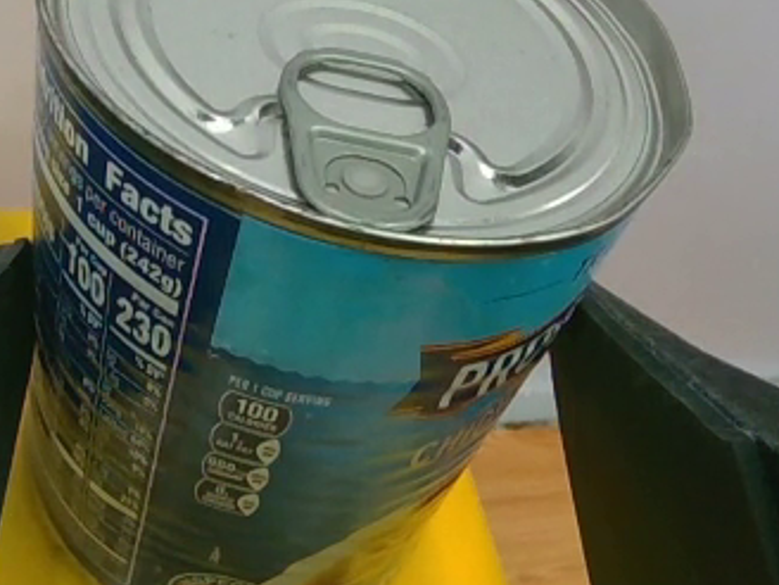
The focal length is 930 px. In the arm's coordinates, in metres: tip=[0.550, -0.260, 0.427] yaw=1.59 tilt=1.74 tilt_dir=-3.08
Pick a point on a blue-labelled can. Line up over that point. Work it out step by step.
Blue-labelled can: pixel (359, 115)
Spot straight below the gripper: (297, 288)
Gap right in the picture ≈ -0.005 m, ignoring height (the point only appears right of the landing spot because of the viewpoint)
Gap up in the picture ≈ -0.018 m, ignoring height (the point only appears above the landing spot because of the viewpoint)
Picture right, in the arm's axes = (cos(yaw), sin(yaw)) = (cos(1.59), sin(1.59)) = (-0.019, 1.000)
Picture up, in the arm's axes = (-sin(yaw), cos(yaw)) = (-1.000, -0.019)
Move = gap right × picture right + gap up × picture up = -0.005 × (-0.019, 1.000) + (-0.018) × (-1.000, -0.019) = (0.018, -0.005) m
Goal = tip + move = (0.550, -0.260) + (0.018, -0.005) = (0.568, -0.265) m
Length of the move = √(0.018² + (-0.005)²) = 0.019 m
Lined up before moving (within 0.02 m)? 0.019 < 0.02, so yes
